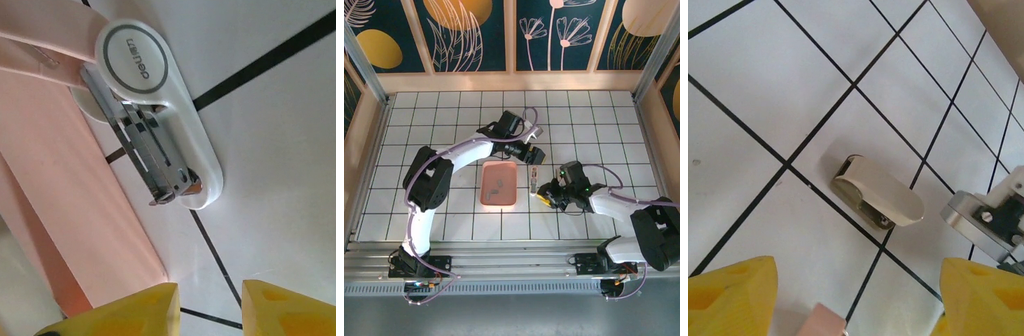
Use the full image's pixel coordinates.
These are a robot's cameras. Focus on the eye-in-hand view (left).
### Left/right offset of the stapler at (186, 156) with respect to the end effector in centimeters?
left 0.8 centimetres

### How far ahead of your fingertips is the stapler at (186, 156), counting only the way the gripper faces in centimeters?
3.6 centimetres

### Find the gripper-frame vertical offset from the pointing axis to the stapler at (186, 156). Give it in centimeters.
up 3.0 centimetres

